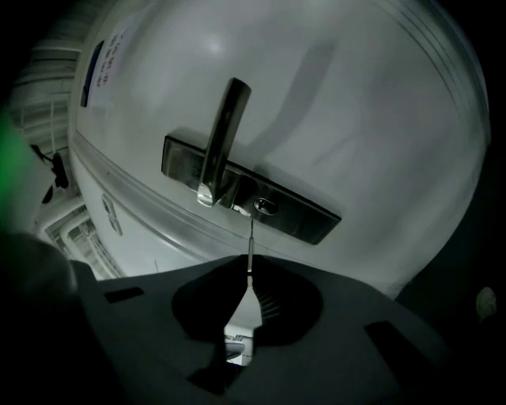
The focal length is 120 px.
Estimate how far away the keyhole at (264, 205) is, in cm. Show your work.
Real size ~ 3.7 cm
Edges: (255, 201), (277, 212)
Apparent size = sqrt((277 - 255)**2 + (212 - 201)**2) = 25 px
Depth = focal length * real size / apparent size = 120 * 3.7 / 25 = 17.8 cm
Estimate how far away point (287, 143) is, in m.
0.147
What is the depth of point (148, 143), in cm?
17.7
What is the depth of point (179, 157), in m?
0.171
